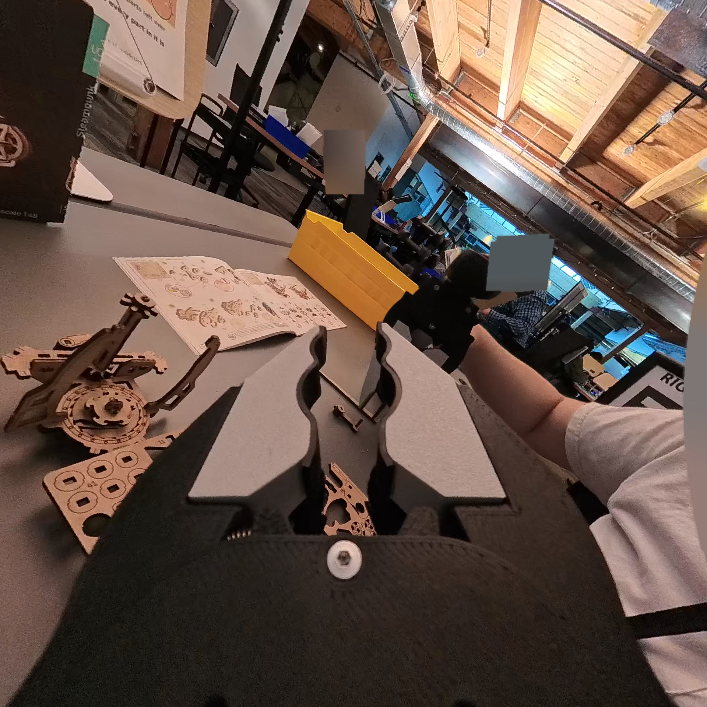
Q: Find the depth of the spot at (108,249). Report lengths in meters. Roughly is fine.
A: 0.3m
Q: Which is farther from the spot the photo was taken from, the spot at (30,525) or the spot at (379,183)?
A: the spot at (379,183)
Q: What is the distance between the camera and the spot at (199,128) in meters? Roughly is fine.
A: 4.2m
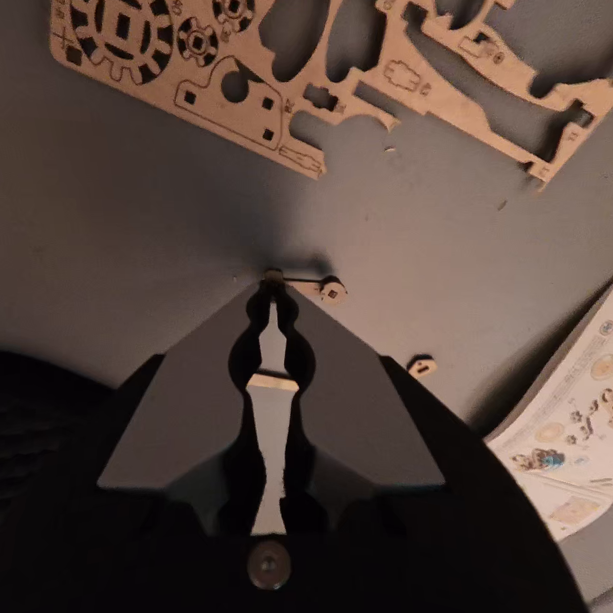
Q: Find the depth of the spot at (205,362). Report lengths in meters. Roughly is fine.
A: 0.1m
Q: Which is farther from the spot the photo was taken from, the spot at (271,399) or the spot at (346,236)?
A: the spot at (271,399)
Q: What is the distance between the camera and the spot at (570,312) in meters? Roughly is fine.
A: 0.2m
